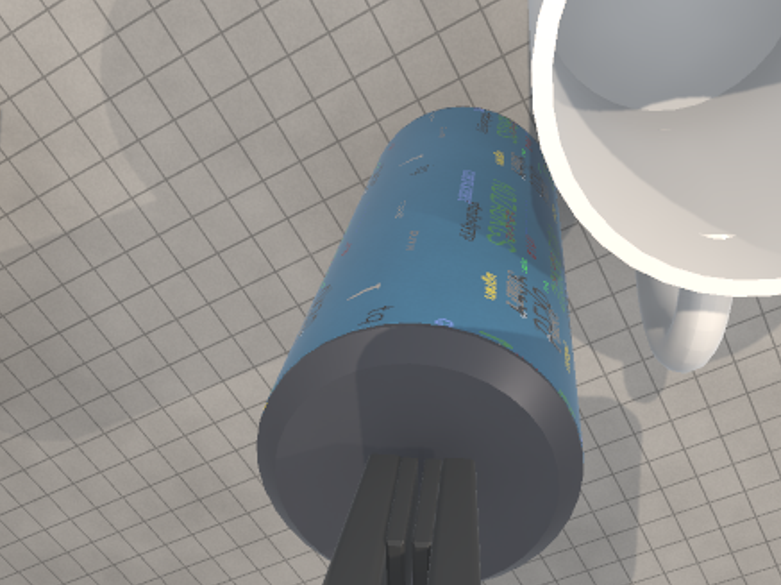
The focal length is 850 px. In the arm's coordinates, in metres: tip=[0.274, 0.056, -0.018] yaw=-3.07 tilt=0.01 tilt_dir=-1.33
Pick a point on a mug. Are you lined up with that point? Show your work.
Mug: pixel (771, 111)
Where the gripper would land: (425, 470)
Gap right in the image ≈ 0.070 m
Gap up in the image ≈ 0.032 m
Image right, in the arm's axes = (cos(yaw), sin(yaw)) = (cos(-3.07), sin(-3.07)) = (-0.997, -0.072)
Image up, in the arm's axes = (-sin(yaw), cos(yaw)) = (0.072, -0.997)
Move = gap right * image right + gap up * image up = 0.070 * (-0.997, -0.072) + 0.032 * (0.072, -0.997) = (-0.067, -0.037) m
New position = tip + move = (0.274, 0.056) + (-0.067, -0.037) = (0.207, 0.019) m
Distance to move = sqrt((-0.067)^2 + (-0.037)^2) = 0.077 m
Lined up (within 0.02 m)? 0.077 >= 0.02, so no
